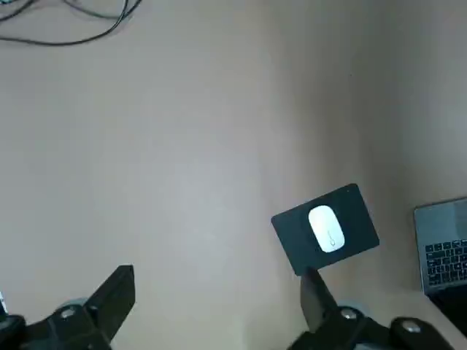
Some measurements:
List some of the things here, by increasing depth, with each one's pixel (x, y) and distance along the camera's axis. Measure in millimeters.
- white computer mouse: [324, 223]; 623 mm
- silver laptop: [441, 227]; 627 mm
- black mouse pad: [293, 230]; 652 mm

